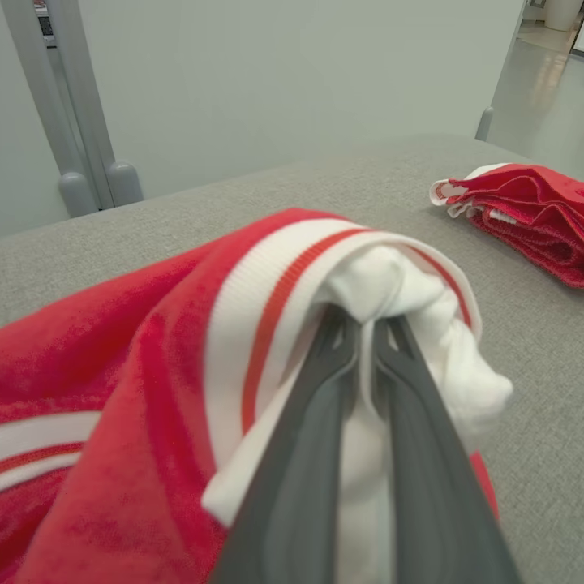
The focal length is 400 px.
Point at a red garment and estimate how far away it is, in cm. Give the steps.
Position in the image: (573, 224)
Endpoints: (531, 260), (578, 181)
Size in the image = sqrt((578 - 531)^2 + (260 - 181)^2) = 92 px
Actual size ≈ 6.4 cm
Depth = focal length * actual size / size in the image = 400 * 6.4 / 92 = 27.8 cm
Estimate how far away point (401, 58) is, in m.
0.87
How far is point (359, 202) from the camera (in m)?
0.35
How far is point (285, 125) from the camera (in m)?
0.77
